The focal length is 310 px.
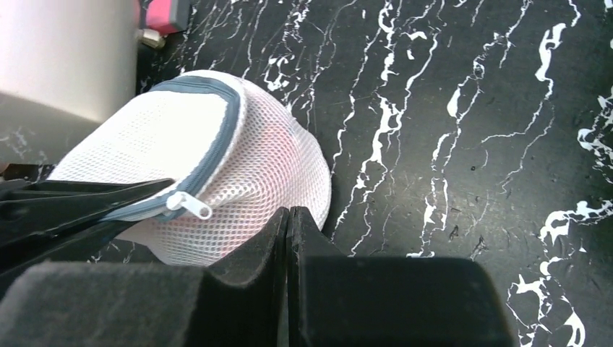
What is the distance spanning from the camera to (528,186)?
0.247 meters

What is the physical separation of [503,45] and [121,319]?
1.090 feet

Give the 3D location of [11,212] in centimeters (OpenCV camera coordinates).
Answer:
(-12.5, 1.5, 13.1)

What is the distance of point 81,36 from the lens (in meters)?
0.266

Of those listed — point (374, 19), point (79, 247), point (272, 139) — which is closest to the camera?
point (79, 247)

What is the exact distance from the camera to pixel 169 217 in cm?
17.8

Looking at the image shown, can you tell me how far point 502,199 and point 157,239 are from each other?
0.868 feet

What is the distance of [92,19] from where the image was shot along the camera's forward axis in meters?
0.278

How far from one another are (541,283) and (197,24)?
1.467ft

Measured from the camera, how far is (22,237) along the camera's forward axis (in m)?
0.132

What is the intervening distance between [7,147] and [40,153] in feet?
0.095

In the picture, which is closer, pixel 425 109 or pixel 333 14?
pixel 425 109

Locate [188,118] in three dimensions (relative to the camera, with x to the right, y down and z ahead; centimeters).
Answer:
(-8.7, -4.3, 22.9)

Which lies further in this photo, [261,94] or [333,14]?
[333,14]

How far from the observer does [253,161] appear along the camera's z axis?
0.214 meters

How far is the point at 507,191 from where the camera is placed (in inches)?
9.88

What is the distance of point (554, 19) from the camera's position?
0.857ft

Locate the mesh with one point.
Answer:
[253, 173]
